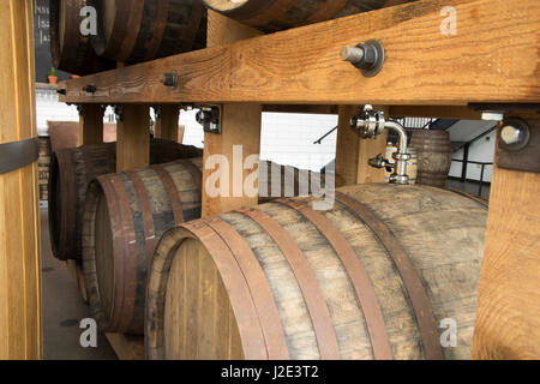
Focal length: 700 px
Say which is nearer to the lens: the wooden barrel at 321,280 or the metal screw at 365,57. the metal screw
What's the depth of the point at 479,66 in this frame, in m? 1.134 m
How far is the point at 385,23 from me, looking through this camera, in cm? 128.8 cm
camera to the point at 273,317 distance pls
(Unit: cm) 145.8 cm
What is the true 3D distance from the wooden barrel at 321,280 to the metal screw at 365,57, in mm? 502 mm
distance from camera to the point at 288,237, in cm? 160.0 cm
